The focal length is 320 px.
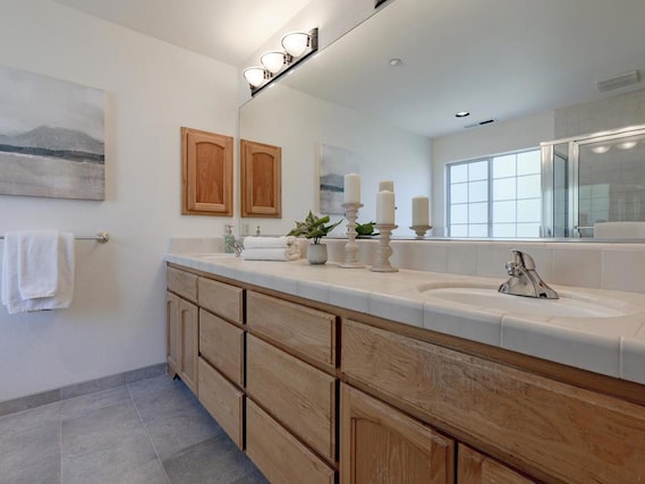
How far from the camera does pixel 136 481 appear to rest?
4.08 feet

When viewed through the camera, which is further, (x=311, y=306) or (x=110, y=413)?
(x=110, y=413)

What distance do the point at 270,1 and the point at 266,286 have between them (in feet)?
5.40

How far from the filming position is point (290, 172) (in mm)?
2037

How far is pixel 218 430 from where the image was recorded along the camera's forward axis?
5.16 feet

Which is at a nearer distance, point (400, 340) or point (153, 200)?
point (400, 340)

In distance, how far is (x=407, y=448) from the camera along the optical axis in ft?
2.06

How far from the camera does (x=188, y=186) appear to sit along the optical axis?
2243 mm

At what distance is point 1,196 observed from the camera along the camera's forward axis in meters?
1.68

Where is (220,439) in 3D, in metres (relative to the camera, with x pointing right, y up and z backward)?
(-0.46, -0.90, -1.50)

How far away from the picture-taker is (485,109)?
3.47ft

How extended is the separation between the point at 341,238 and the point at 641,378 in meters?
1.35

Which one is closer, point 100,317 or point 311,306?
point 311,306

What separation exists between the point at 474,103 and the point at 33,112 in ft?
6.94

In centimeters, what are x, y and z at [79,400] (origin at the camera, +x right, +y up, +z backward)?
(-133, -88, -185)

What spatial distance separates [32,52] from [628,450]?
2635mm

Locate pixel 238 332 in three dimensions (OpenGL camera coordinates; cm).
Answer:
(-31, -34, -122)

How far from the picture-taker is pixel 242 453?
1400 mm

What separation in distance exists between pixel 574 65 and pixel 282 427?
1336 mm

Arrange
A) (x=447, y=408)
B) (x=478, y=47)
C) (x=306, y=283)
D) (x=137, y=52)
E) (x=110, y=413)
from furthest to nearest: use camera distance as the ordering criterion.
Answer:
(x=137, y=52)
(x=110, y=413)
(x=478, y=47)
(x=306, y=283)
(x=447, y=408)

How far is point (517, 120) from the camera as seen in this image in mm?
991

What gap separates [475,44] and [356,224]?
31.8 inches

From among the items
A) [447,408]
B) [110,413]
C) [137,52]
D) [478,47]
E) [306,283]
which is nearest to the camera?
[447,408]
